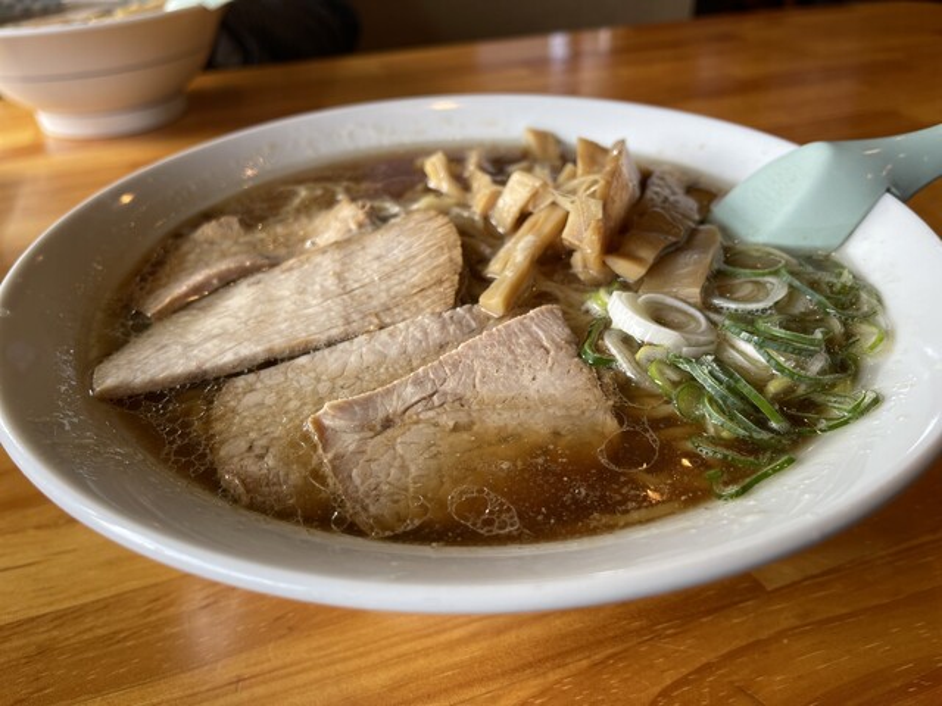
The true length of the sliced scallion ring located at (663, 322), not its pixel size, is 24 millimetres.
The actual length of the sliced chashu pork located at (296, 306) is close to 87 millimetres.
The depth of the sliced scallion ring located at (663, 322) is 237 millimetres.
